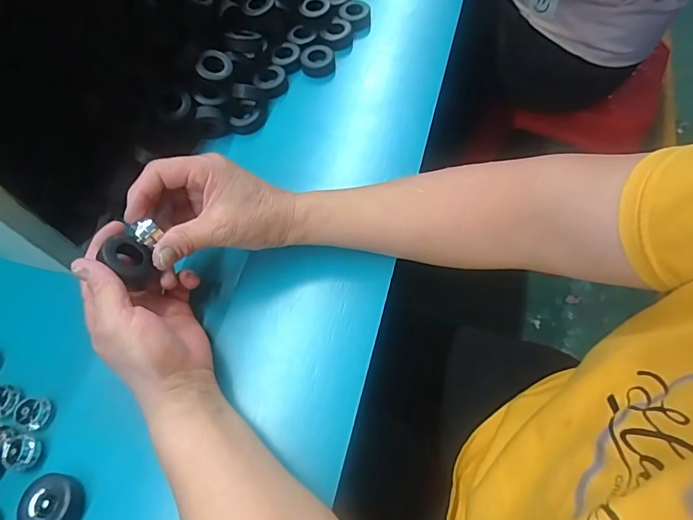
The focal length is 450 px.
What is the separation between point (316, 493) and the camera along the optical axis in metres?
0.295

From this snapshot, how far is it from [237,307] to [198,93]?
0.225 metres

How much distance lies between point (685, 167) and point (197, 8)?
439mm

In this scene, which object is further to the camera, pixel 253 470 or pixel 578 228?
pixel 578 228

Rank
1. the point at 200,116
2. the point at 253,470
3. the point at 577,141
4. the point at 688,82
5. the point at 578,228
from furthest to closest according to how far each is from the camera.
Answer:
the point at 688,82, the point at 577,141, the point at 200,116, the point at 578,228, the point at 253,470

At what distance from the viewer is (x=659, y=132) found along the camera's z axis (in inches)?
60.90

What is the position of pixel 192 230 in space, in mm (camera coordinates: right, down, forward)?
(-111, -21, 321)

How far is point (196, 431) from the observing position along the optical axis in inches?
10.81

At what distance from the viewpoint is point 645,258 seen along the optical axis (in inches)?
10.90

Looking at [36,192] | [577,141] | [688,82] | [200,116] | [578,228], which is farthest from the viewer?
[688,82]

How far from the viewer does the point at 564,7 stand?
2.217 ft

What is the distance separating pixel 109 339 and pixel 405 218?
0.220 metres

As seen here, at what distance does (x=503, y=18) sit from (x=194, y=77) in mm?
550

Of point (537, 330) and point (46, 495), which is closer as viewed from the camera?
point (46, 495)

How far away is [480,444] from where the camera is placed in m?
0.448

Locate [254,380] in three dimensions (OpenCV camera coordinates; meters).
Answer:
(-0.071, 0.093, 0.343)

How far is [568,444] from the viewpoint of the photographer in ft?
0.975

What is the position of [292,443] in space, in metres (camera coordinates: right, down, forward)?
(-0.039, 0.130, 0.318)

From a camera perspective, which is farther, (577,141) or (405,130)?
(577,141)

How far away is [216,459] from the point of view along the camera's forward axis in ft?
0.880

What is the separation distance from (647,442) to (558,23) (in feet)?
2.182

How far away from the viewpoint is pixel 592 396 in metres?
0.294

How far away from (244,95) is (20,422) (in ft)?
1.138
